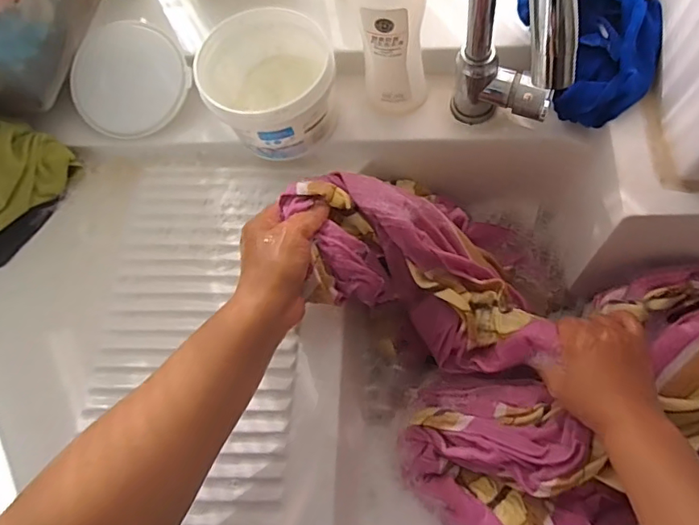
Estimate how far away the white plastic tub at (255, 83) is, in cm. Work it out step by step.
Endpoints: (268, 6), (268, 159)
Real size ≈ 15.4 cm
Apparent size = 159 - 6 = 153 px
Focal length ≈ 520 px
Distance = focal length * real size / apparent size = 520 * 15.4 / 153 = 52.3 cm
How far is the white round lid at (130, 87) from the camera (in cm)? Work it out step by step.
Endpoints: (69, 79), (192, 79)
Real size ≈ 12.9 cm
Apparent size = 192 - 69 = 123 px
Distance = focal length * real size / apparent size = 520 * 12.9 / 123 = 54.5 cm
